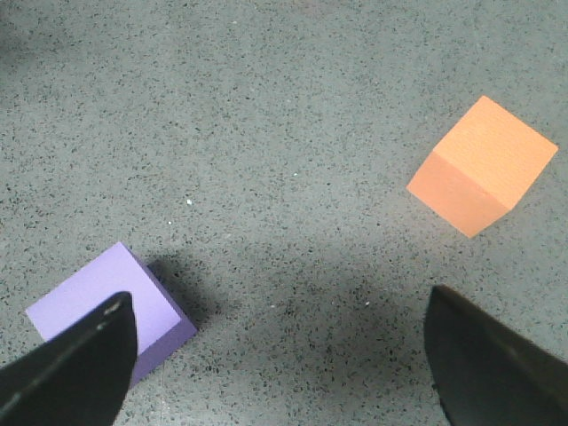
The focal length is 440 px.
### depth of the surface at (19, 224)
Around 0.317 m

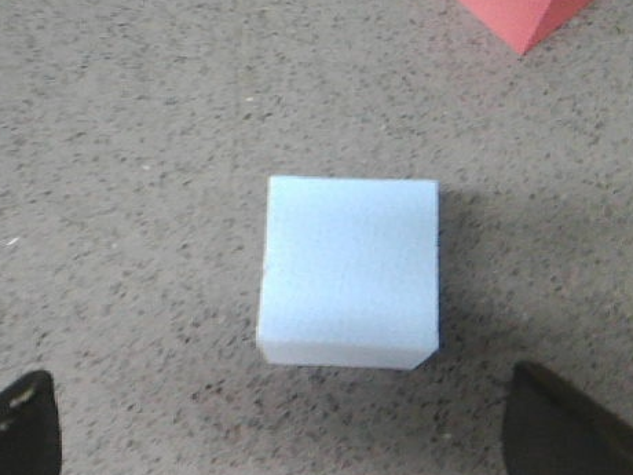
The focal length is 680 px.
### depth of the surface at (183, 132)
Around 0.313 m

